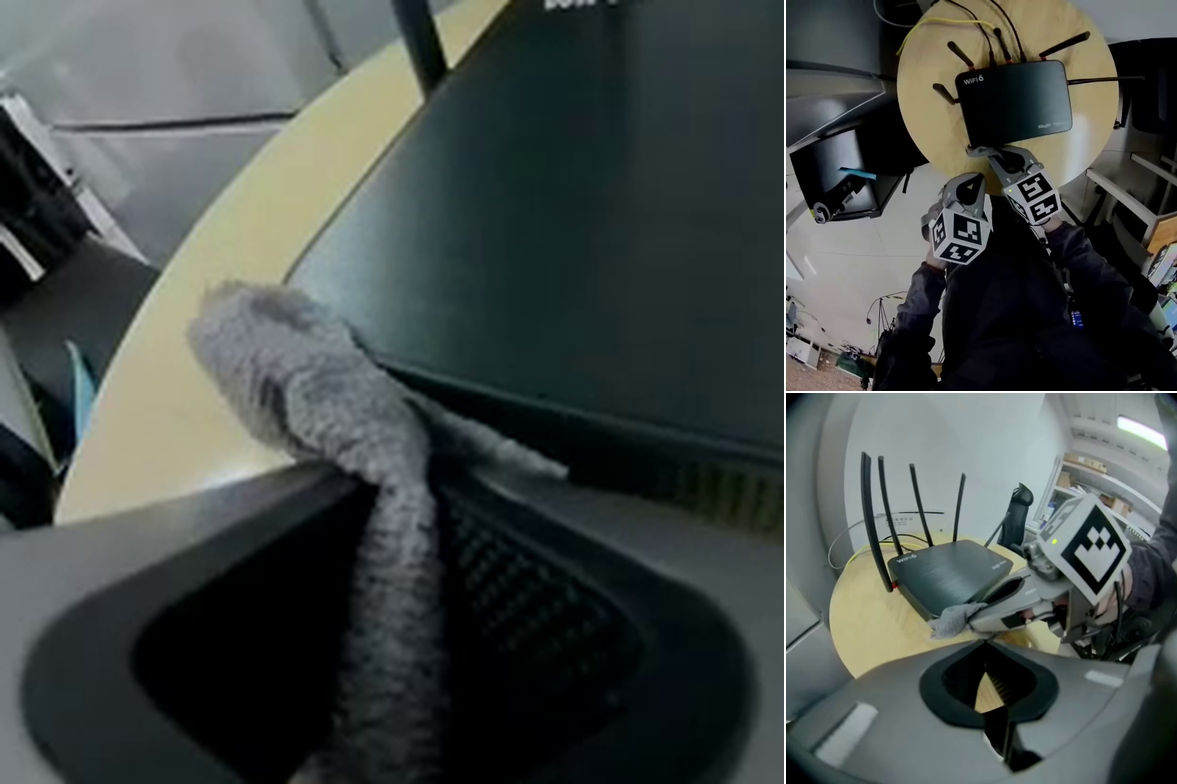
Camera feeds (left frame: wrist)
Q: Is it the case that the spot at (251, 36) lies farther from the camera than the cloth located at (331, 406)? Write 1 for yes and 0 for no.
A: 1
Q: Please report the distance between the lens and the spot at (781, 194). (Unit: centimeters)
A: about 8.8 cm
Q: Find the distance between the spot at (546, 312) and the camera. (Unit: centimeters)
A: about 9.8 cm
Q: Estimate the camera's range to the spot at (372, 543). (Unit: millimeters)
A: about 107 mm
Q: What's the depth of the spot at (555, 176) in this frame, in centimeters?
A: about 11.5 cm
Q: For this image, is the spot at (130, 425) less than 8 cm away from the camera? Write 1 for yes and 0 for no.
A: 0
